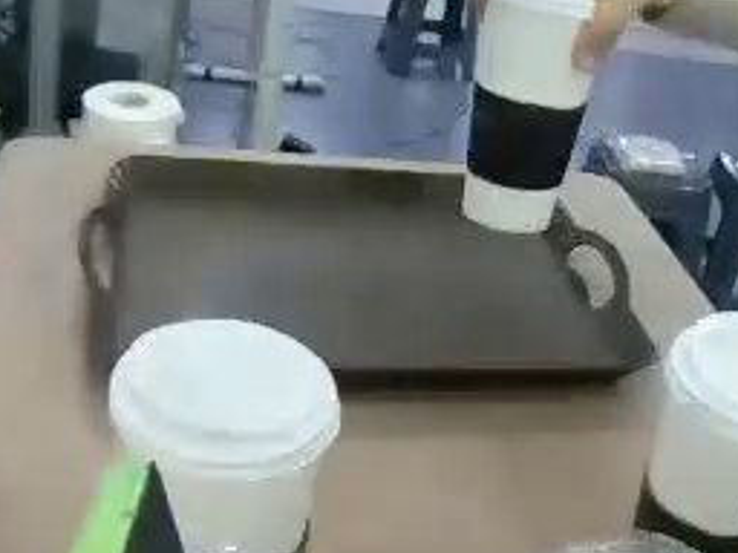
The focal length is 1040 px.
Tell which is farther away: the spot at x=165, y=18 or the spot at x=240, y=537.
[A] the spot at x=240, y=537
[B] the spot at x=165, y=18
Answer:
[B] the spot at x=165, y=18
Tell which is farther away: the spot at x=145, y=384 or the spot at x=690, y=234.
[A] the spot at x=690, y=234
[B] the spot at x=145, y=384
Answer:
[A] the spot at x=690, y=234
Tell which is farther away: the spot at x=676, y=528 or the spot at x=335, y=171.
[A] the spot at x=676, y=528
[B] the spot at x=335, y=171
Answer:
[B] the spot at x=335, y=171
how far away is the spot at x=335, y=171 from the spot at x=165, y=18
[A] 201.5 centimetres
[B] 114.5 centimetres
Answer:
[A] 201.5 centimetres
Depth to the spot at x=10, y=96, please.
[A] 57.4 centimetres
[B] 158.1 centimetres
[C] 95.3 centimetres
[D] 262.3 centimetres
Answer:
[D] 262.3 centimetres
